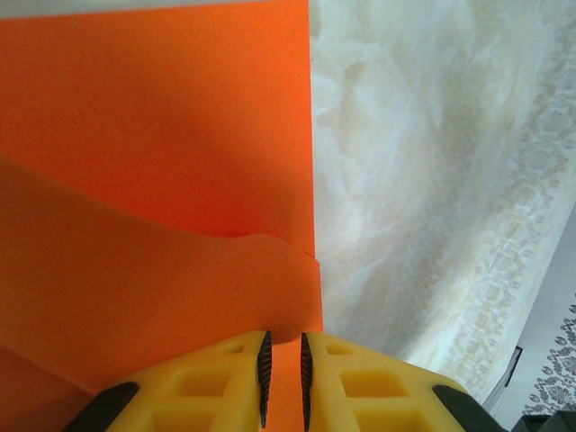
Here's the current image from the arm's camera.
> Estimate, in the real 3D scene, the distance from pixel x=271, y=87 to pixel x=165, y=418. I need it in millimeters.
Straight line: 63 mm.
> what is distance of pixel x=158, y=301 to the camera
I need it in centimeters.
Approximately 7.0 cm.
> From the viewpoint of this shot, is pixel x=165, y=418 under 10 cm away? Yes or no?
yes
